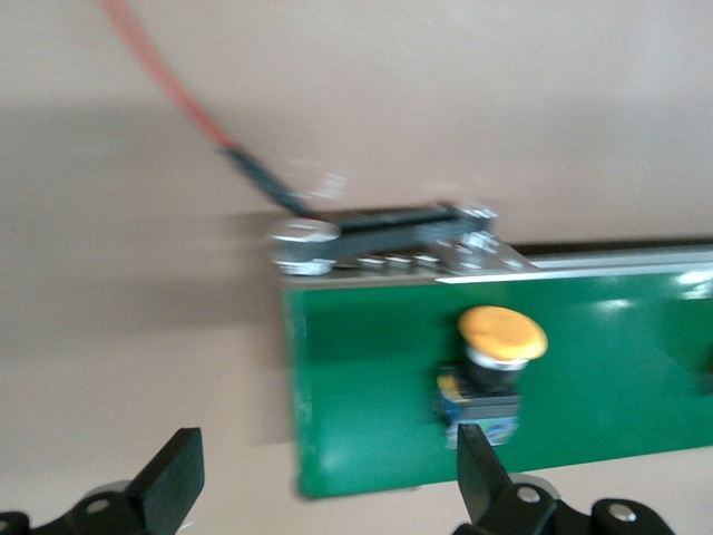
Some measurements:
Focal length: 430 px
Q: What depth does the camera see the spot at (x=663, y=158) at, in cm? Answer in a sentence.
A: The camera sees the spot at (x=663, y=158) at a depth of 28.9 cm.
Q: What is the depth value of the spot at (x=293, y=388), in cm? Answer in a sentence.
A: Measured from the camera, the spot at (x=293, y=388) is 24.1 cm away.
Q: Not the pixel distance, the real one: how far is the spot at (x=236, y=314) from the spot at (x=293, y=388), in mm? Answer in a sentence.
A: The spot at (x=293, y=388) lies at a distance from the spot at (x=236, y=314) of about 73 mm.
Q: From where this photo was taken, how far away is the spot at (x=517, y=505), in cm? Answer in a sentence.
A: Seen from the camera, the spot at (x=517, y=505) lies at a depth of 10.1 cm.
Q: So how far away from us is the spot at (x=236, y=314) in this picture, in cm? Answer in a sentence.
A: Looking through the camera, the spot at (x=236, y=314) is about 28.6 cm away.
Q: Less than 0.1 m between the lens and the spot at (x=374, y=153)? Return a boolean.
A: False
